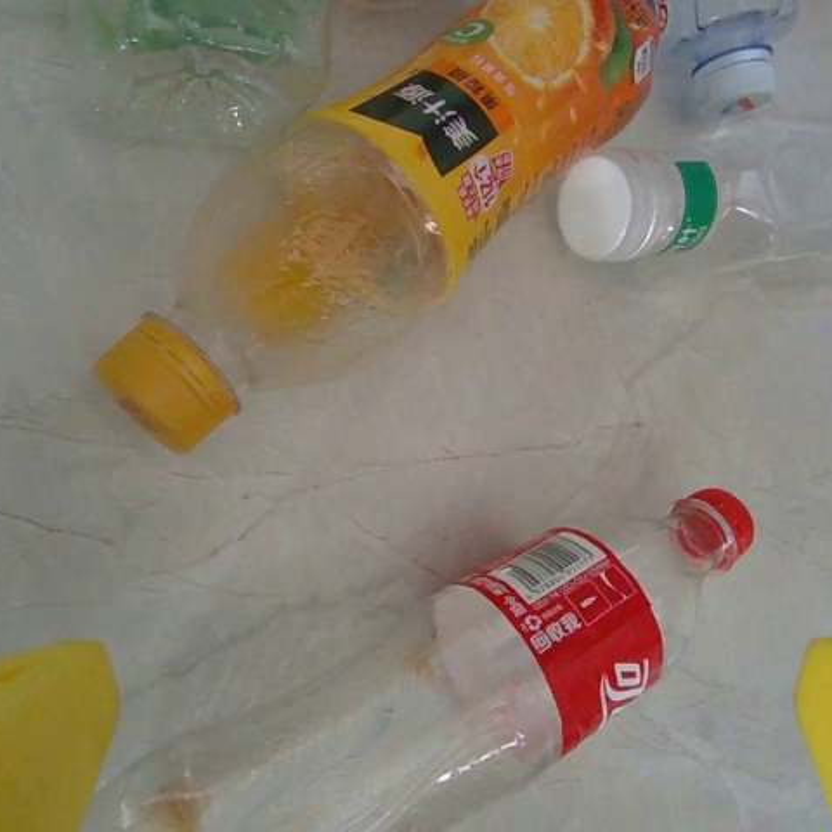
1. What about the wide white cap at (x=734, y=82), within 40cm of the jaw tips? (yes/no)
Yes.
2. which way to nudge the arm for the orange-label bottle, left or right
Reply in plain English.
I'd say right.
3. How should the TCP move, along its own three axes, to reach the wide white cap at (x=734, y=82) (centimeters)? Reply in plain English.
Move the gripper 12.1cm right, 7.5cm up and 25.2cm forward.
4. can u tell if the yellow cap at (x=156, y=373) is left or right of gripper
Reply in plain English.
Left.
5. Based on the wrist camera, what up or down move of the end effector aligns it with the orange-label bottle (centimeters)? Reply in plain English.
Jog 7.4cm up.
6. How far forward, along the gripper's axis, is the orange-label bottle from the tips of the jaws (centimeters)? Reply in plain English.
14.9cm forward.
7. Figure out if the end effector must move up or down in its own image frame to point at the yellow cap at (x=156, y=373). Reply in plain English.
Nudge it up.
